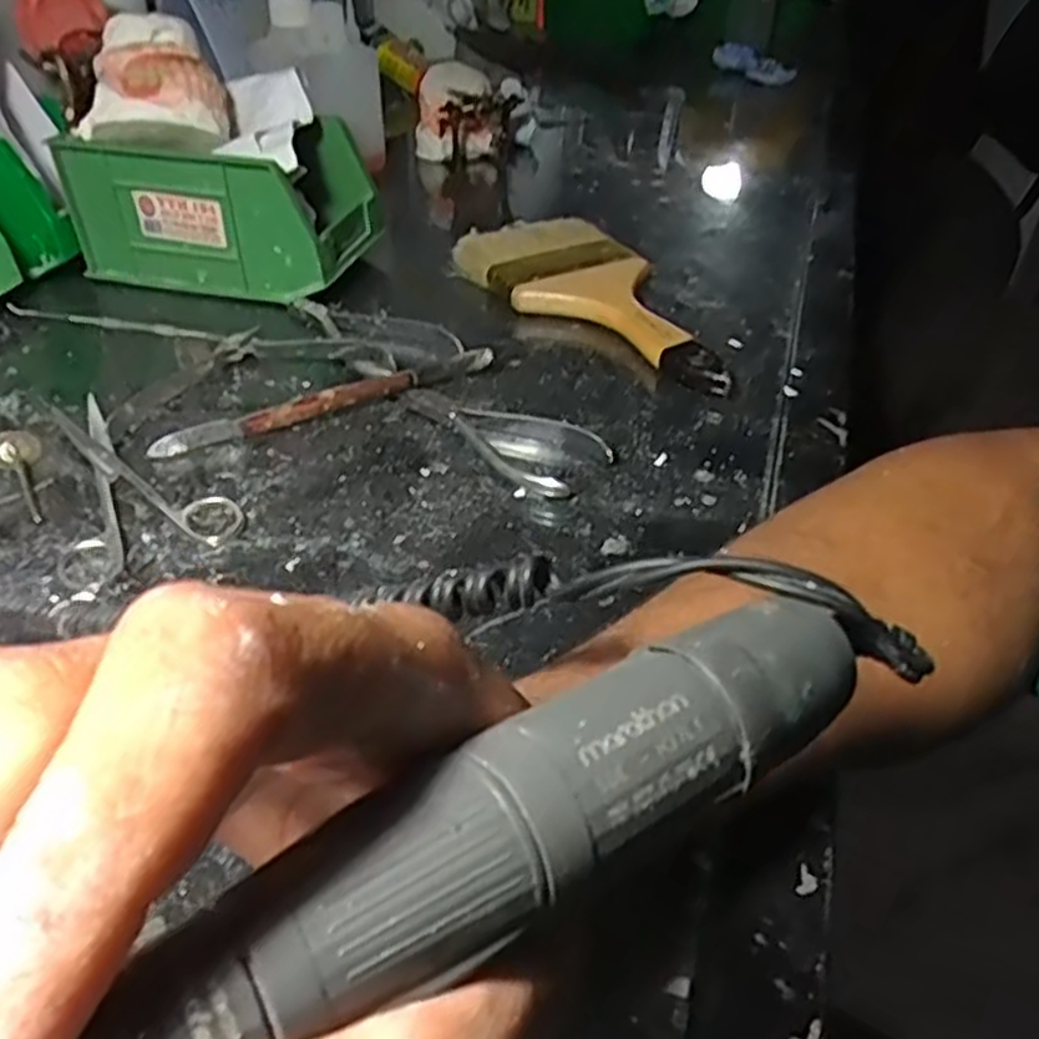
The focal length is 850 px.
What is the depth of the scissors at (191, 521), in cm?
38.3
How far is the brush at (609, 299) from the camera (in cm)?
52.2
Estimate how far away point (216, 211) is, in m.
0.507
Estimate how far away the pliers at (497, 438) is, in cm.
41.6
